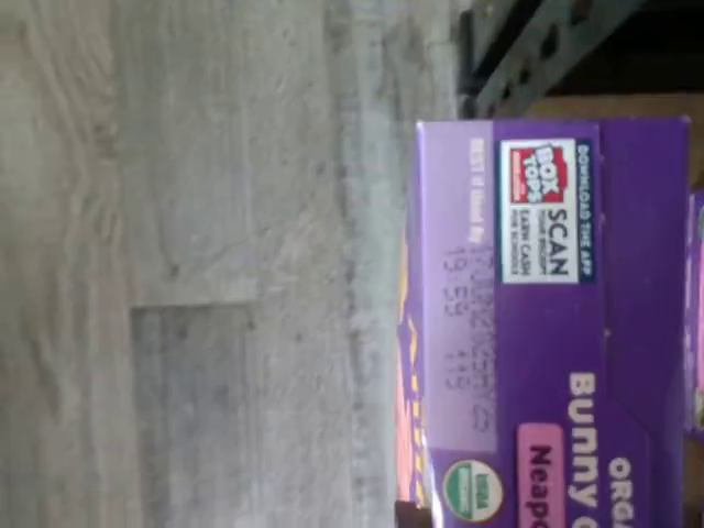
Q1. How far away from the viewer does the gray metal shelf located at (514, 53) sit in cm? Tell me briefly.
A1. Looks like 30.0 centimeters.

